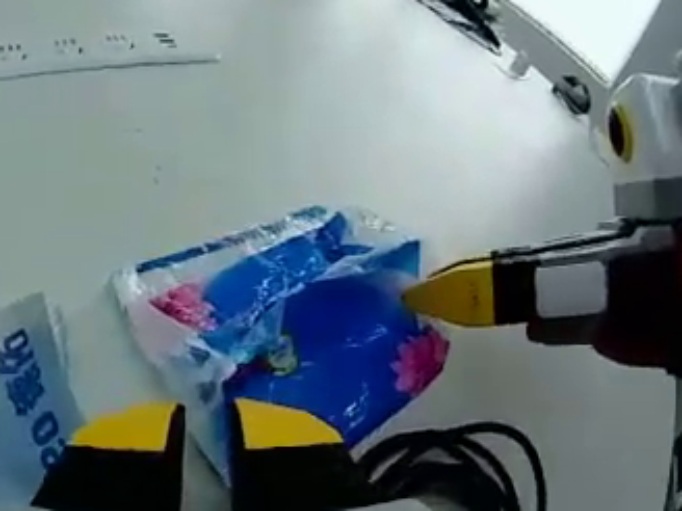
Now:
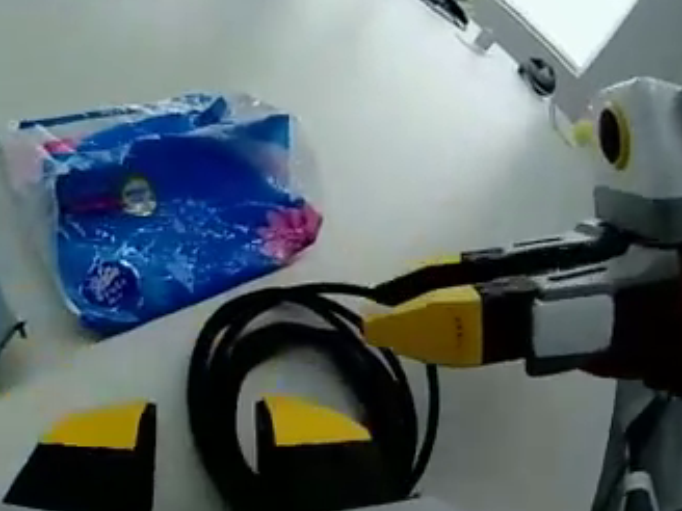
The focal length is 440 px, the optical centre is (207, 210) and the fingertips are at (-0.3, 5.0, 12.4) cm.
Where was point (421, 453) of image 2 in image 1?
out of view
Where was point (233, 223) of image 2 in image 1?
[369, 361]
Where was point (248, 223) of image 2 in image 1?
[382, 359]
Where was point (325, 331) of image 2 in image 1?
[454, 465]
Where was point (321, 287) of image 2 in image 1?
[462, 430]
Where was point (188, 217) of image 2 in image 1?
[328, 363]
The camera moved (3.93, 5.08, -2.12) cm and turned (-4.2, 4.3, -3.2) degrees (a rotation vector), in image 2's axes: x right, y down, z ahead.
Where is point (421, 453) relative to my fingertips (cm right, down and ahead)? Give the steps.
In image 1: out of view, so can't triangulate
Depth ≈ 14.7 cm
Right of the camera ≈ 9.0 cm
Down from the camera ≈ 10.2 cm
Offset = (right, down, depth) - fingertips = (9.0, 10.2, 14.7) - (-0.3, 5.0, 12.4) = (9.3, 5.2, 2.3) cm
Between the fingers? no
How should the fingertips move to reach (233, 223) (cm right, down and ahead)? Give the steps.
In image 1: (369, 361)
Lens distortion: too large to triangulate
Depth ≈ 19.7 cm
Right of the camera = (x - centre x) · depth / focal length = (233 - 207) · 19.7 / 440 = 1.2 cm
Down from the camera = (y - centre y) · depth / focal length = (223 - 210) · 19.7 / 440 = 0.6 cm
Offset = (right, down, depth) - fingertips = (1.2, 0.6, 19.7) - (-0.3, 5.0, 12.4) = (1.5, -4.4, 7.3) cm
Between the fingers? no
